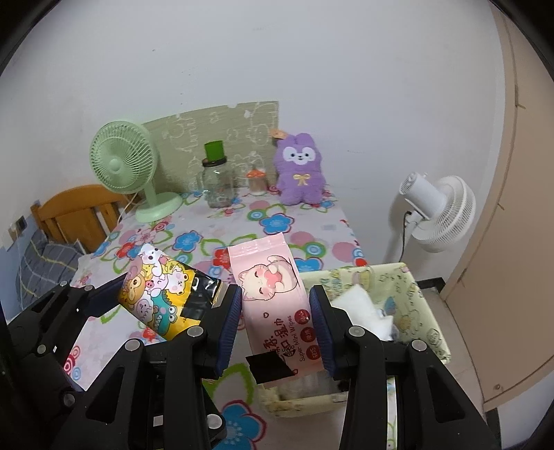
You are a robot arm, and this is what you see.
Q: For my lab report, what is the width of the purple plush? Use metres. Number only.
A: 0.121
Q: i need the depth for the white fan
Use metres. Number only.
A: 0.514
